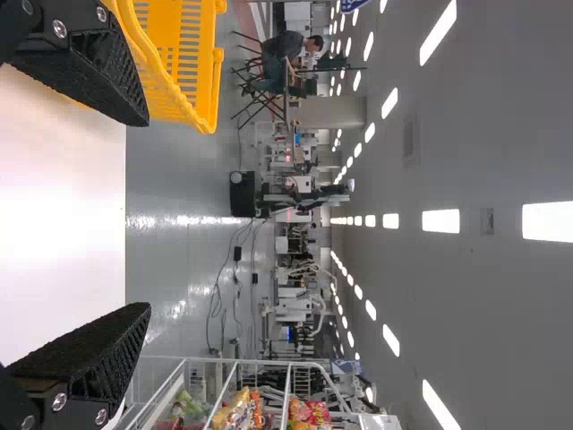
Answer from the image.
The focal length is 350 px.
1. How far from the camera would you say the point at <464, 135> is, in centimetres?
about 380.7 centimetres
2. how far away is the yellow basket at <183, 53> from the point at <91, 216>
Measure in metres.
about 0.284 metres
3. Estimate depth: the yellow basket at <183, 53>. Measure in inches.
about 20.3 inches
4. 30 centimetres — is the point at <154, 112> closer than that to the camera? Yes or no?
no
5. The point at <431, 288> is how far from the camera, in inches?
about 188.4 inches
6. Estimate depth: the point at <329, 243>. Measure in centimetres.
about 958.0 centimetres
